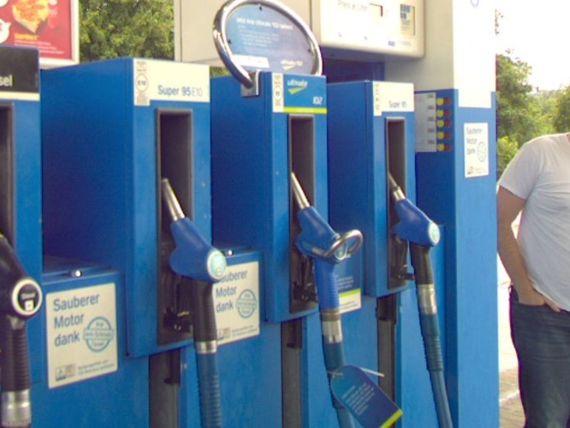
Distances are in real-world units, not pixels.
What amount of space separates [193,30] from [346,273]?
8.67 metres

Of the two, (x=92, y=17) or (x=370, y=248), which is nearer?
(x=92, y=17)

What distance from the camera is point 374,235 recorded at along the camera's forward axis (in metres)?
14.4

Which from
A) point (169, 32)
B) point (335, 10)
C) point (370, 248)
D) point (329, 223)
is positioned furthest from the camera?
point (329, 223)

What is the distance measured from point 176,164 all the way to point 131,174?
0.17m

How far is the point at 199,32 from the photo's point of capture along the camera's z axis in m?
1.59

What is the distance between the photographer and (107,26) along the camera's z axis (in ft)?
5.36

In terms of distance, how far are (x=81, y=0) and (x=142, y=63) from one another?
336 mm

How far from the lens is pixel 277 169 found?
2.25 meters

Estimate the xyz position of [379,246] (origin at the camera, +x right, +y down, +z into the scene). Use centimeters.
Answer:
(141, 47, 1253)

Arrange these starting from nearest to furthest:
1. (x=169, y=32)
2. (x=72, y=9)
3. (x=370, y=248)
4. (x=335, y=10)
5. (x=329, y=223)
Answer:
1. (x=169, y=32)
2. (x=72, y=9)
3. (x=335, y=10)
4. (x=370, y=248)
5. (x=329, y=223)

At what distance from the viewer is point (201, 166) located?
6.48ft

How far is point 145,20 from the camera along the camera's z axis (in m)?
1.60

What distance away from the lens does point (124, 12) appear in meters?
1.58

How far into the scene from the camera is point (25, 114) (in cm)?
120

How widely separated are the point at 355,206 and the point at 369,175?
9757 millimetres

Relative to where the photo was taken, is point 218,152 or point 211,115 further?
point 218,152

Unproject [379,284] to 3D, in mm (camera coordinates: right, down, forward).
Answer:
(1051, 758, 9364)

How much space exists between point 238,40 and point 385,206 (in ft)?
68.8

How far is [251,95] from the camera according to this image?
172 centimetres

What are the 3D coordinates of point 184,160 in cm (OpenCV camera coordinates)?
(-26, -13, 199)

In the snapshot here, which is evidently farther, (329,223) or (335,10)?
(329,223)

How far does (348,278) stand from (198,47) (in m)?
8.16
